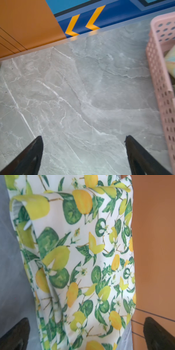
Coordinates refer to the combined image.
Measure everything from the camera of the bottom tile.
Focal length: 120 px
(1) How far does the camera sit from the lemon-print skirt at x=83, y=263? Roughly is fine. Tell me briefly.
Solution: Around 13 centimetres.
